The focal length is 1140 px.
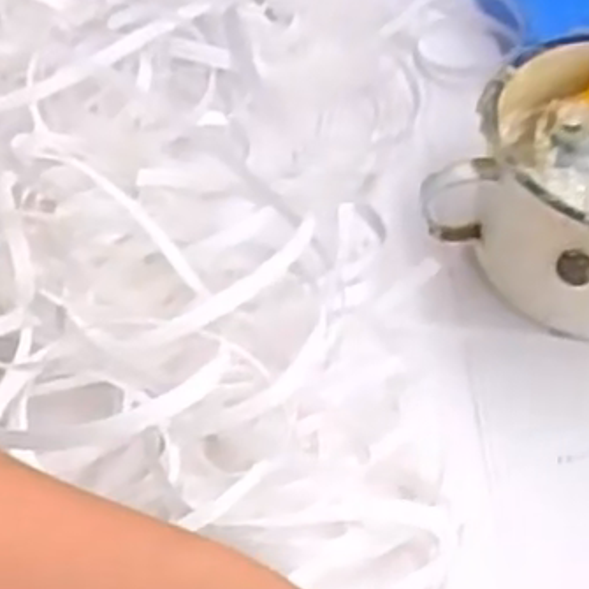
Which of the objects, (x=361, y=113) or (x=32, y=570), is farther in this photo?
(x=361, y=113)

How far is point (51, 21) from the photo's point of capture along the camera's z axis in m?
0.627

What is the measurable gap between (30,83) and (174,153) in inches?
3.11

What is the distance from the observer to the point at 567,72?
593 mm

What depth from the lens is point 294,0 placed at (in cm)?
70.6

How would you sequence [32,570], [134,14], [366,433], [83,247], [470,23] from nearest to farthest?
[32,570] → [366,433] → [83,247] → [134,14] → [470,23]

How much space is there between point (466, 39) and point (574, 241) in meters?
0.257

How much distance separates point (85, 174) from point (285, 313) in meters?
0.121

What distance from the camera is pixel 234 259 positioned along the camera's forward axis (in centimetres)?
53.6

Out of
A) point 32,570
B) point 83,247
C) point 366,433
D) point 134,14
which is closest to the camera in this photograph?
point 32,570

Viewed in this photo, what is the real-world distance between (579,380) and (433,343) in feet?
0.244

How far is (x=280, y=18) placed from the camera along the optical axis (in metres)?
0.704

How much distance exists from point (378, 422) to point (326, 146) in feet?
0.632

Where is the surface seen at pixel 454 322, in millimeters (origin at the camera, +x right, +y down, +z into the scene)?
(82, 14, 581)

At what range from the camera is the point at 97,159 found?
0.571 m

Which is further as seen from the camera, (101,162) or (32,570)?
(101,162)

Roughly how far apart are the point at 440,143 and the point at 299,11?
0.127 meters

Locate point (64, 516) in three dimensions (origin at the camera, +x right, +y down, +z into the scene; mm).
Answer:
(-62, 60, 307)

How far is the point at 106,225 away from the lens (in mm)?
552

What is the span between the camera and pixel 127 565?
0.310m

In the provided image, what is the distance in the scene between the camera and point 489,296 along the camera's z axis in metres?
0.597

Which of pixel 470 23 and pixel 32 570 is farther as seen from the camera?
pixel 470 23

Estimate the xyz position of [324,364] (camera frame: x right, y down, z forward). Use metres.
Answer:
(0.013, 0.030, 0.490)
